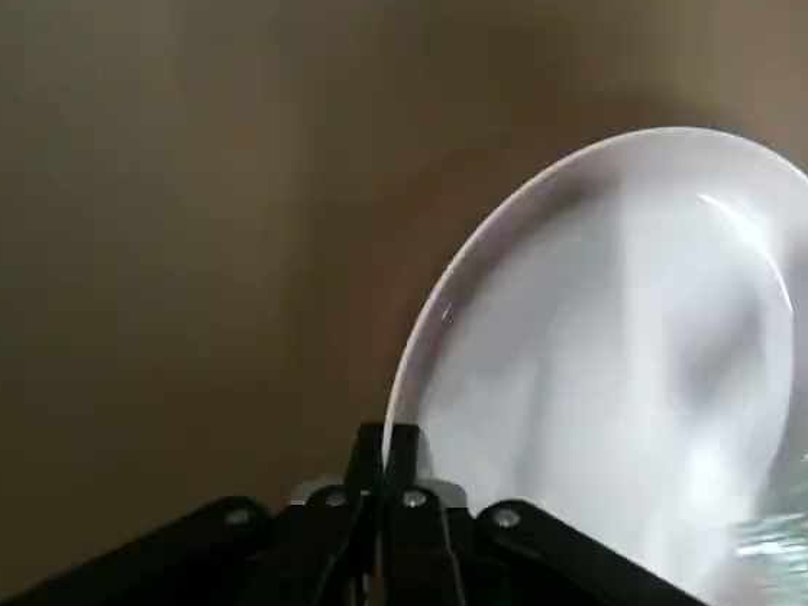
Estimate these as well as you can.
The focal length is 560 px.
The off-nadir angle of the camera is 18 deg.
